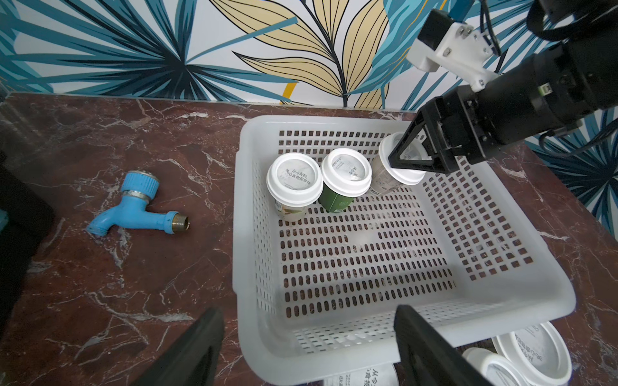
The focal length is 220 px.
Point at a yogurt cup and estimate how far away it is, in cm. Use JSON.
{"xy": [294, 184], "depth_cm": 26.7}
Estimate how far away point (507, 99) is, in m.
0.18
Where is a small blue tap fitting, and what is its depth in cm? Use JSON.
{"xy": [129, 216], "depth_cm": 26.8}
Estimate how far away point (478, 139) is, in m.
0.19
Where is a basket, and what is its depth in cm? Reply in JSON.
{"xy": [441, 247], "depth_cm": 34.8}
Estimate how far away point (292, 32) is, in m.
0.40
